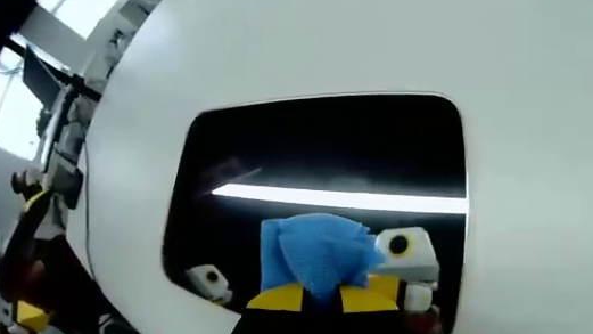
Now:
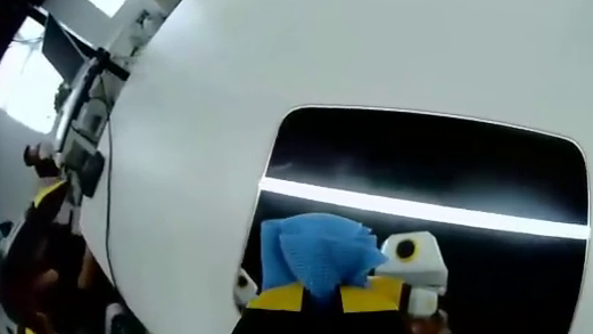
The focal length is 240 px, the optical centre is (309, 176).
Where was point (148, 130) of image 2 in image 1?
[113, 145]
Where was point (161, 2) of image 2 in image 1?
[133, 21]
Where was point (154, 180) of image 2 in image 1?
[117, 184]
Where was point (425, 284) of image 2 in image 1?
moved
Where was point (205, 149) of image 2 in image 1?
[147, 154]
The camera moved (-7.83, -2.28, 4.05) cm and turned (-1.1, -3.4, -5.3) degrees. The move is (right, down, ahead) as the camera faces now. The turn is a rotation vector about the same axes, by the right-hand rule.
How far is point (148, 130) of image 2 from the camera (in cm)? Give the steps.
Same point in image 1: (113, 145)
Lens distortion: too large to triangulate
Depth by eye ~ 27.8 cm
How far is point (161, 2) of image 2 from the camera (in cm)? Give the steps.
Same point in image 1: (133, 21)
Lens distortion: too large to triangulate
Depth by eye ~ 296.0 cm
